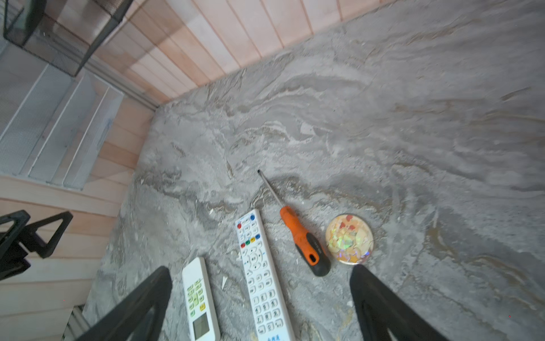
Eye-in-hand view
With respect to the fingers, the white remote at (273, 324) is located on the right.
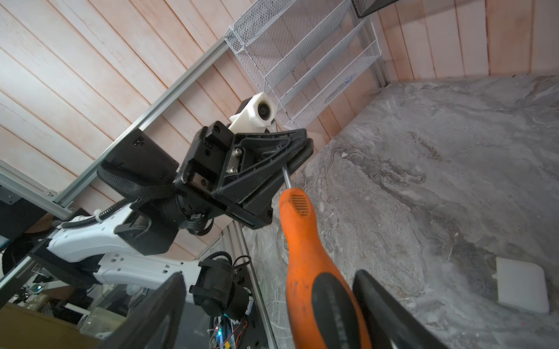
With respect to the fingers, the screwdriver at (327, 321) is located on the right.
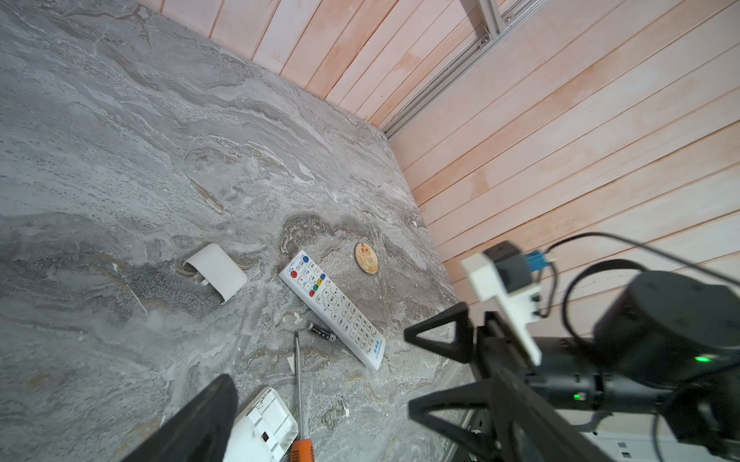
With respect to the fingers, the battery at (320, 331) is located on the left.
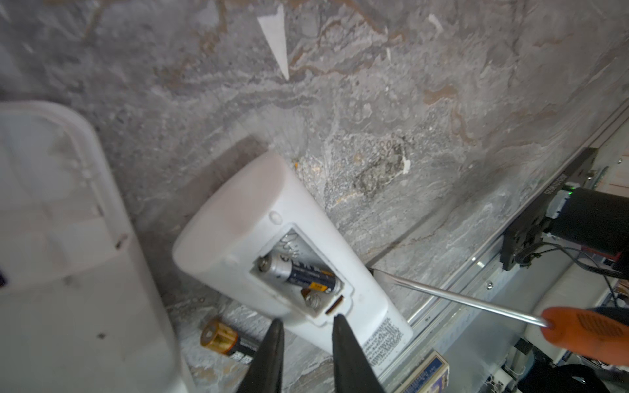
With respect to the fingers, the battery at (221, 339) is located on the left.
